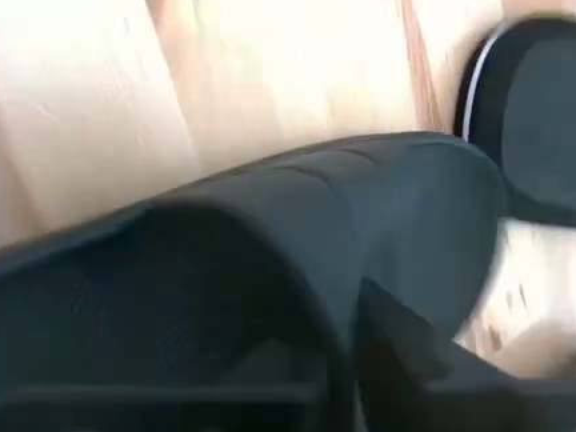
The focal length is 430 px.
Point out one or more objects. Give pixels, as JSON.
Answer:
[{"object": "black slide", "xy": [278, 228]}]

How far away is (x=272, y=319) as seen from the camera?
0.123 meters

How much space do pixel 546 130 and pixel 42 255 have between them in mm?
187

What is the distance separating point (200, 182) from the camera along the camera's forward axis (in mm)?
126

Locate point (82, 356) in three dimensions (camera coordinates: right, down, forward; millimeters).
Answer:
(-55, 38, 117)

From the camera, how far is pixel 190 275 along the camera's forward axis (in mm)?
123

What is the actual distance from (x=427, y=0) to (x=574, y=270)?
0.543 feet

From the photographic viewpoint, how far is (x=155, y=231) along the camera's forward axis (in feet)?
0.394

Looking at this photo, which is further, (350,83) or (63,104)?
(350,83)

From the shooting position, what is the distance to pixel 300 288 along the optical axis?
8.8 cm

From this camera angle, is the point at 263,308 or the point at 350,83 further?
the point at 350,83

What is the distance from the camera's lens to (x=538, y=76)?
0.168m

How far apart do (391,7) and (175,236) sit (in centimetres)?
10.8

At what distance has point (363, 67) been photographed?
149 millimetres

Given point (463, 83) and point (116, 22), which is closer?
point (116, 22)

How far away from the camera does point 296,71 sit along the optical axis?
0.139 metres

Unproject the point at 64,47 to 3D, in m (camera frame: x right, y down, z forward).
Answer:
(-0.057, -0.043, 0.112)

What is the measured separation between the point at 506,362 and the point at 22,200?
220 mm
